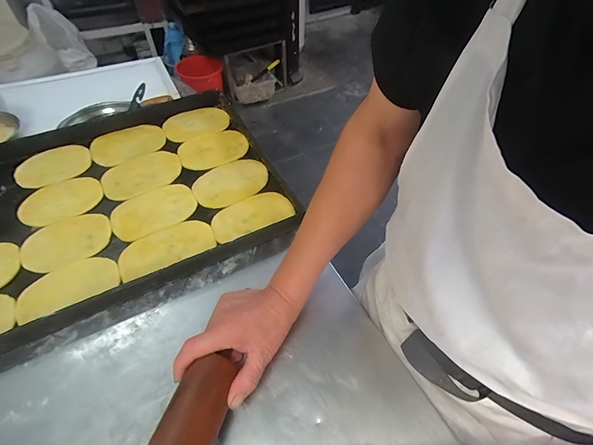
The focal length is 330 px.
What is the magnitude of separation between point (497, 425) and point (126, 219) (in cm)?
58.4

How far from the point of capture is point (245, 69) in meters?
2.171

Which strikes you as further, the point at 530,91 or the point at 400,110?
the point at 400,110

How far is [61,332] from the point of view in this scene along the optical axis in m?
0.434

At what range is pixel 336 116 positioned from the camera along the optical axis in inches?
85.95

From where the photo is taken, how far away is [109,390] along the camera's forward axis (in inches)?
15.51

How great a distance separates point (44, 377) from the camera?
15.80 inches

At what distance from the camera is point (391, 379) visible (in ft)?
1.390

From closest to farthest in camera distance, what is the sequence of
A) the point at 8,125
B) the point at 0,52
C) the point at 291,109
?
the point at 8,125 → the point at 0,52 → the point at 291,109

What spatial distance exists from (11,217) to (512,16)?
2.325ft

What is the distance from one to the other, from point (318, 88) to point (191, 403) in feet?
7.738

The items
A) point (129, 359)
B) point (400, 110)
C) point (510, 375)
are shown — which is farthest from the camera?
point (129, 359)

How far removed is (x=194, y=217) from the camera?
56.4cm

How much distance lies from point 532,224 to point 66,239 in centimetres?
60.4

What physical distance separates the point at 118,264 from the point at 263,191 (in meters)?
0.267

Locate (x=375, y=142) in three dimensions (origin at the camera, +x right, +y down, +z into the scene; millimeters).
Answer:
(95, -97, 391)

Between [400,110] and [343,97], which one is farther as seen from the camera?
[343,97]

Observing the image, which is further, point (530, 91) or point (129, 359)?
point (129, 359)

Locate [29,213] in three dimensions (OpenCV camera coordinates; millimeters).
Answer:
(-441, -16, 537)

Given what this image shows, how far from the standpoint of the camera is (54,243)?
0.513 metres

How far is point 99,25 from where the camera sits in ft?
5.639

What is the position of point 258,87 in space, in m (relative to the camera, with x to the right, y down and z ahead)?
(-0.251, -0.881, 2.115)

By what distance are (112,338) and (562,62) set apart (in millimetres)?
515
